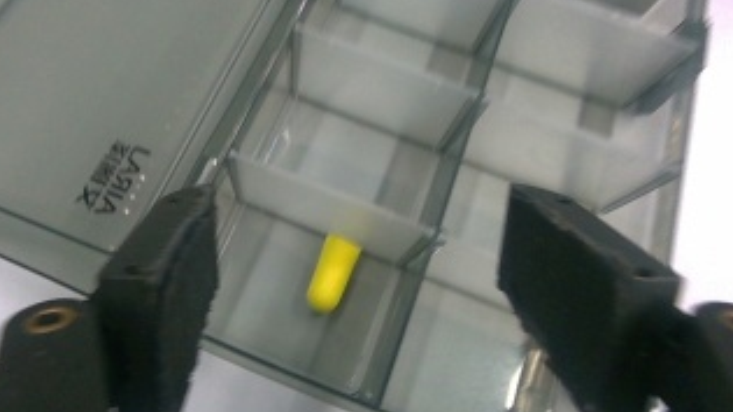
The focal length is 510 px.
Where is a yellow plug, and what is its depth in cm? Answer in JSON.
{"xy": [343, 252], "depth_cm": 16.7}
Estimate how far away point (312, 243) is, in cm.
18.0
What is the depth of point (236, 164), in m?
0.151
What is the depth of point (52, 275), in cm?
16.9
